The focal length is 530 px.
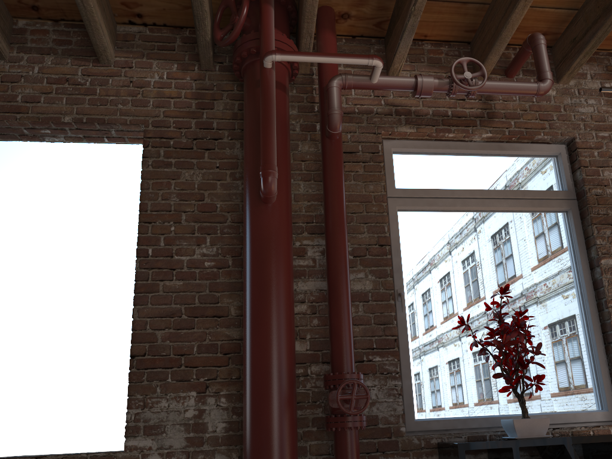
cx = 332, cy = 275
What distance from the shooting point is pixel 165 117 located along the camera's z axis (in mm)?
3099

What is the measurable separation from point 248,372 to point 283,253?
612 millimetres

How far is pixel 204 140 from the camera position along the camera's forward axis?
3.09 metres

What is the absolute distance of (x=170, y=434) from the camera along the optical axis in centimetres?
262

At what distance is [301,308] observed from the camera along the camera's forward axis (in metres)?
2.88

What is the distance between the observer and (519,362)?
267 cm

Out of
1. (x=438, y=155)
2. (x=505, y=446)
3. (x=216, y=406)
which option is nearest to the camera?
(x=505, y=446)

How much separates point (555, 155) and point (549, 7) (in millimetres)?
905

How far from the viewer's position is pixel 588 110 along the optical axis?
352 centimetres

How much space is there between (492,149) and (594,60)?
1046 millimetres

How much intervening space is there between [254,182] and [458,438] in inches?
68.1

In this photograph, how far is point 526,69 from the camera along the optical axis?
11.6ft

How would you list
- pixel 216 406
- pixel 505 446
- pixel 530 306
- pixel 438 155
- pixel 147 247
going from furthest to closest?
pixel 438 155, pixel 530 306, pixel 147 247, pixel 216 406, pixel 505 446

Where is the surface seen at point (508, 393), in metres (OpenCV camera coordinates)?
(0.94, 0.63, 2.79)

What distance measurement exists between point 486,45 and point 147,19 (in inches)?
82.2

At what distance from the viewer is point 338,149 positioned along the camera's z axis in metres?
2.91

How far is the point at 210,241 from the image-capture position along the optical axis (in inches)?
115

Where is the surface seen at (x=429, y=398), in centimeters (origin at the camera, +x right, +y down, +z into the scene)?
(54, 68, 293)

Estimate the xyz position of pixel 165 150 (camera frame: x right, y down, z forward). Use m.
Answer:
(-0.96, -0.72, 3.04)

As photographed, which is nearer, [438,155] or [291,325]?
[291,325]

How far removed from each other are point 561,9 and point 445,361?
231 cm

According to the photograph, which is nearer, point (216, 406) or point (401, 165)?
point (216, 406)

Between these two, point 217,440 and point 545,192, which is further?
point 545,192
